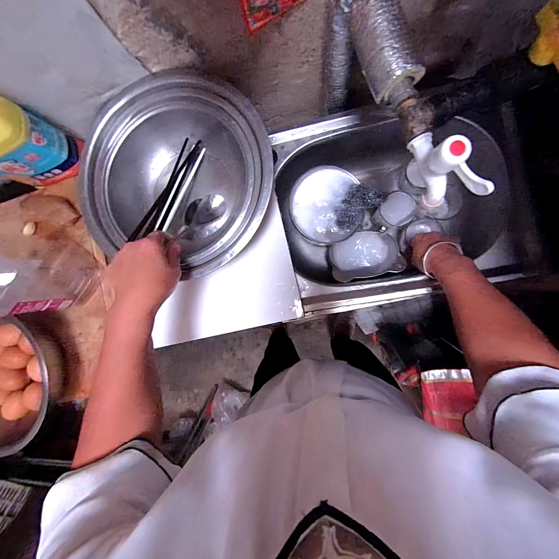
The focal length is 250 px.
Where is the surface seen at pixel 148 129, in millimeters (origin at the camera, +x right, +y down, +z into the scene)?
(-227, -261, 427)

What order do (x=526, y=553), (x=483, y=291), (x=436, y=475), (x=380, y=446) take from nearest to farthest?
(x=526, y=553)
(x=436, y=475)
(x=380, y=446)
(x=483, y=291)

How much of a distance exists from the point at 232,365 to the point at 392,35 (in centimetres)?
128.7

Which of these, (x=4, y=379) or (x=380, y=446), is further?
(x=4, y=379)

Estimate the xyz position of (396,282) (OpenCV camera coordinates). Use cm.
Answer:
(20.7, 0.5, 43.7)

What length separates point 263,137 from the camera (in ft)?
1.183

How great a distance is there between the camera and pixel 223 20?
1.077ft

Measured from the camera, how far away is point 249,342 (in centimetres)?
127.3

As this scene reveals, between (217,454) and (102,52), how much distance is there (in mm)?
523

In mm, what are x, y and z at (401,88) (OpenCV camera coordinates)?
(135, -212, 272)

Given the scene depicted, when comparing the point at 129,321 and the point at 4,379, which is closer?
the point at 129,321

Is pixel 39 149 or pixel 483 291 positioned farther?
pixel 39 149

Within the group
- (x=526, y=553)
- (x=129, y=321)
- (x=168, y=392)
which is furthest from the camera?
(x=168, y=392)

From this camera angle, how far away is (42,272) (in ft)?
1.497

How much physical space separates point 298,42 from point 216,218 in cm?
30.6

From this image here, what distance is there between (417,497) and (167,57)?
1.918 feet

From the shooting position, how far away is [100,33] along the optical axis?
31.8 cm

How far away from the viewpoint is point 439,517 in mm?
161

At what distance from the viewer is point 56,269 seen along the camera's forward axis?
1.572ft

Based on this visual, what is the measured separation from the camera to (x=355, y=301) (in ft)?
1.496

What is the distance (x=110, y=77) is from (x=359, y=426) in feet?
1.923

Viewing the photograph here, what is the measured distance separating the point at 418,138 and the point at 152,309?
36.5 cm

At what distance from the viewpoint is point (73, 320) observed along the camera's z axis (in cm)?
47.6
